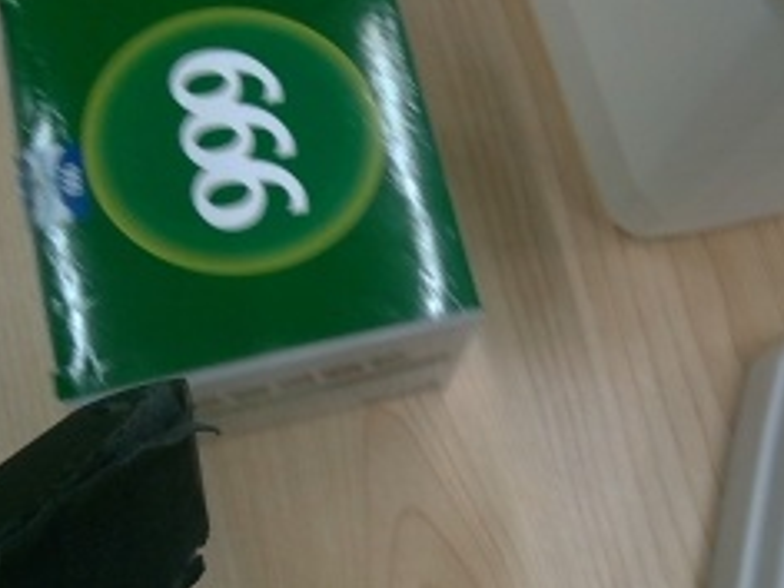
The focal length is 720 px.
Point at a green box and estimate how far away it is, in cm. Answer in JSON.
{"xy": [257, 270], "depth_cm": 13.0}
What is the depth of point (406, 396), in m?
0.205
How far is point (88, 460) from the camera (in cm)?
6.8
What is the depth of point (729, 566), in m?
0.201
